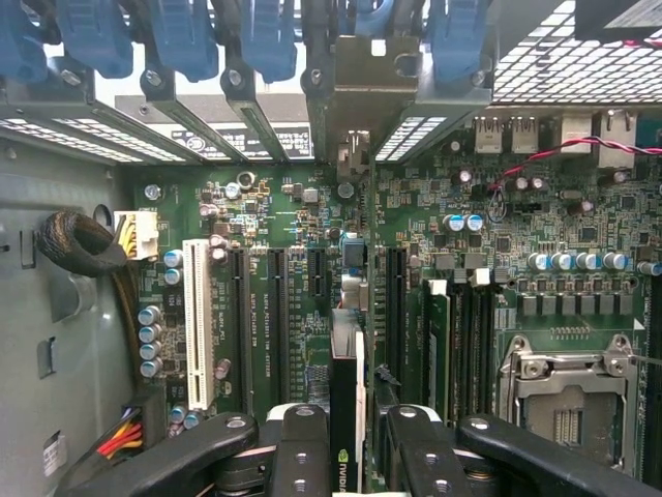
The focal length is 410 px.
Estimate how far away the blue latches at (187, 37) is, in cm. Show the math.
True span ≈ 1.2 cm
Opposite edges: (156, 45), (212, 32)
Span in the image = √((212 - 156)² + (45 - 32)²) = 57 px
Depth = focal length × true span / span in the image = 410 × 1.2 / 57 = 8.6 cm
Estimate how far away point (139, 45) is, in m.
0.099
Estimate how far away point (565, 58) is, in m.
0.126
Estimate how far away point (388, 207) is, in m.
0.213
